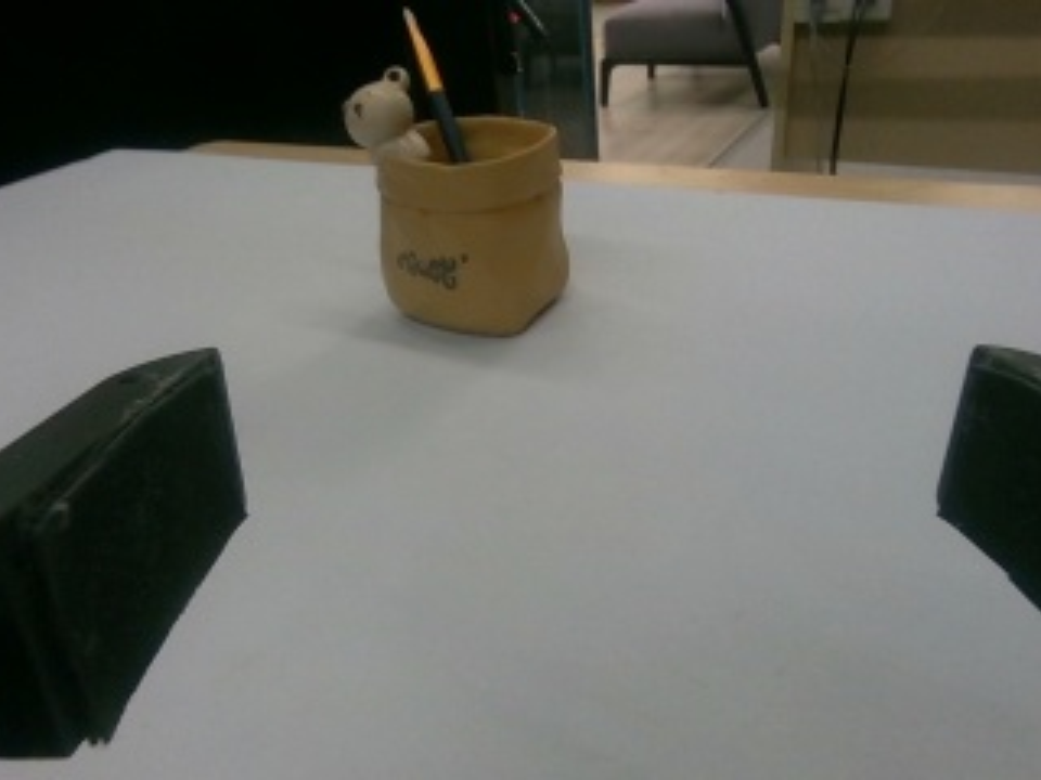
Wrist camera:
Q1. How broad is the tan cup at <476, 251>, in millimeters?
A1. About 75 mm.

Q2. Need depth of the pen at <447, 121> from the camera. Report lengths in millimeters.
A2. 311 mm from the camera.

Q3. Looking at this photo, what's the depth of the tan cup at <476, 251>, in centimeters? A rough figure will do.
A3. Roughly 29 cm.

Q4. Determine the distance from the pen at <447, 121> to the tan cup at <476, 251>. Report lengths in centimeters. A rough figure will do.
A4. Best guess: 7 cm.

